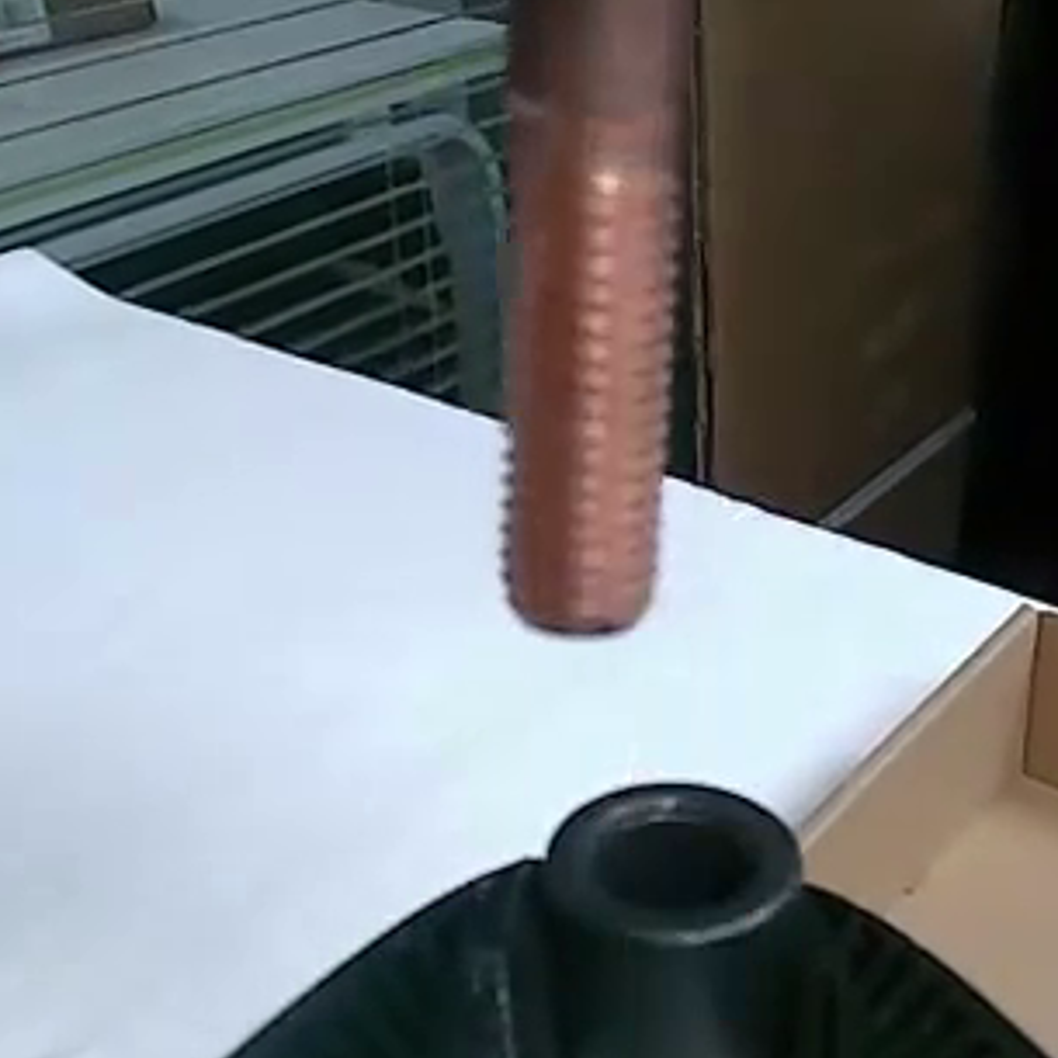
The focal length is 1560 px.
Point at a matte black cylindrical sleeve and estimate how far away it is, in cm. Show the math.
Location: (671, 879)
Edge pixels: (559, 1035), (788, 1019)
Span in pixels = sqrt((788 - 559)**2 + (1035 - 1019)**2) = 230 px
True span ~ 1.8 cm
Distance = focal length * true span / span in pixels = 1560 * 1.8 / 230 = 12.2 cm
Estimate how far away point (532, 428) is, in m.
0.091
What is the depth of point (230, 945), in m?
0.356
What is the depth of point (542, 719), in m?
0.429
